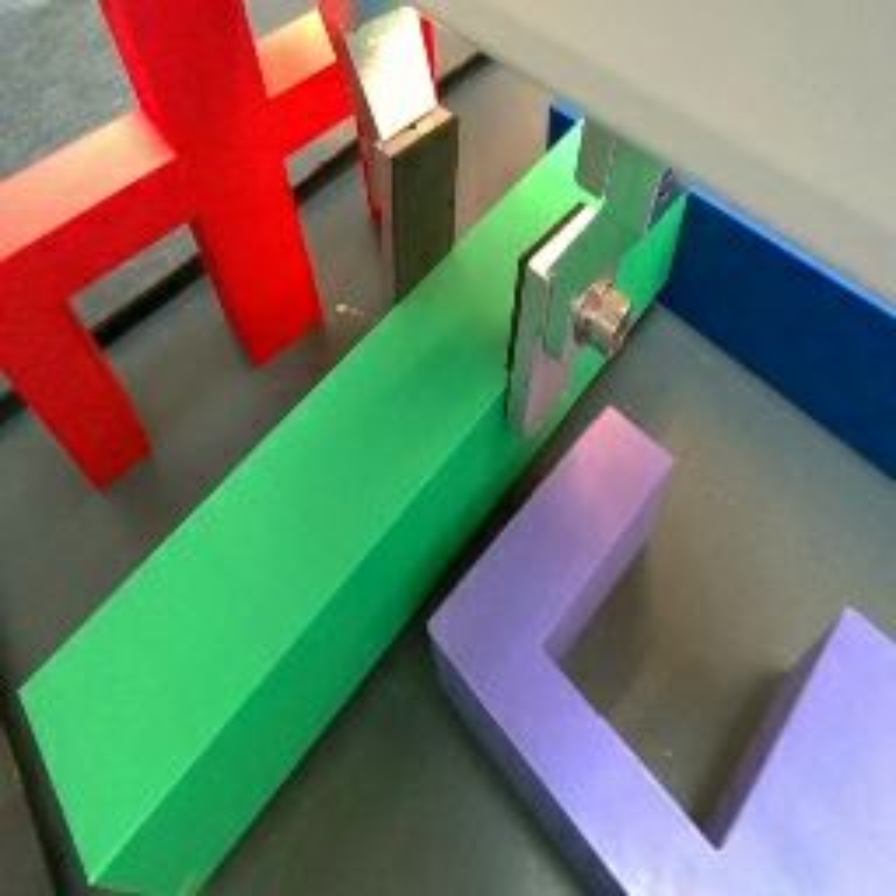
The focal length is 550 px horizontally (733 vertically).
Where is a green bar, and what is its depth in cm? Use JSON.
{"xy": [183, 708], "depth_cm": 11.5}
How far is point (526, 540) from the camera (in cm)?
13.1
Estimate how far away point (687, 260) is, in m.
0.186
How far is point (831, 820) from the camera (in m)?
0.100
